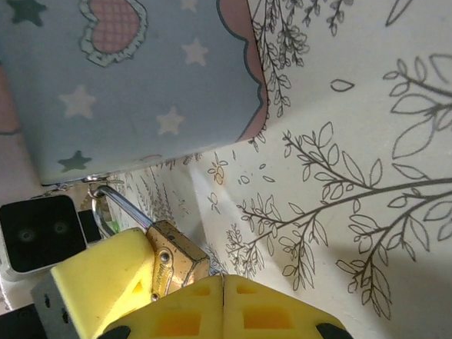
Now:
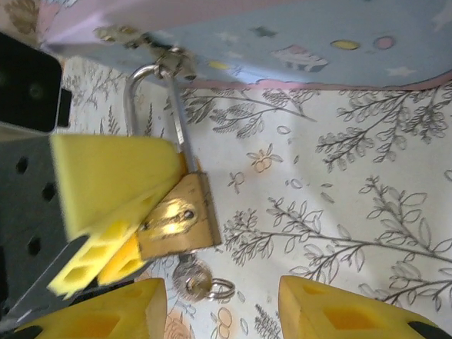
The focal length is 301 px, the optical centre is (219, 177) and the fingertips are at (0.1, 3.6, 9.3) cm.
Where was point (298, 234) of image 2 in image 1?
[269, 231]
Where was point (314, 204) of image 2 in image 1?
[264, 192]
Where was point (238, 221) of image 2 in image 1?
[231, 241]
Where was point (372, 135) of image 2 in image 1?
[264, 92]
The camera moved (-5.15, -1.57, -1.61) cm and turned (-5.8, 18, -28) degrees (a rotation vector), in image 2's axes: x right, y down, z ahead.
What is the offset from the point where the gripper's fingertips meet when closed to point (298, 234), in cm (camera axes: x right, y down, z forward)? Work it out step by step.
Match in image 1: (269, 231)
Lens distortion: small
With the camera's turn undone = (269, 231) rotated by (5.8, -18, 28) degrees = (153, 195)
Parallax in x = 153 - 298 = -145 px
Pixels from centre = 153 - 219 = -66 px
Depth = (focal length · move right - pixels from centre · move ahead) / parallax = (301 · (-5.15) - (-66) · (-1.61)) / (-145) = (-1550.15 - 106.26) / (-145) = -1656.41 / (-145) = 11.4 cm
Right of the camera = (x - centre x) · depth / focal length = (298 - 219) · 11.4 / 301 = 3.0 cm
Down from the camera = (y - centre y) · depth / focal length = (234 - 177) · 11.4 / 301 = 2.2 cm
Offset = (right, down, depth) - fingertips = (3.0, 2.2, 11.4) - (0.1, 3.6, 9.3) = (2.9, -1.4, 2.1) cm
Between the fingers? no
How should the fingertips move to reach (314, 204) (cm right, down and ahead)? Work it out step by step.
Match in image 1: (264, 192)
Lens distortion: small
With the camera's turn undone = (264, 192) rotated by (5.8, -18, 28) degrees = (167, 159)
Parallax in x = 167 - 314 = -147 px
Pixels from centre = 167 - 219 = -52 px
Depth = (focal length · move right - pixels from centre · move ahead) / parallax = (301 · (-5.15) - (-52) · (-1.61)) / (-147) = (-1550.15 - 83.72) / (-147) = -1633.87 / (-147) = 11.1 cm
Right of the camera = (x - centre x) · depth / focal length = (314 - 219) · 11.1 / 301 = 3.5 cm
Down from the camera = (y - centre y) · depth / focal length = (204 - 177) · 11.1 / 301 = 1.0 cm
Offset = (right, down, depth) - fingertips = (3.5, 1.0, 11.1) - (0.1, 3.6, 9.3) = (3.4, -2.6, 1.8) cm
Between the fingers? no
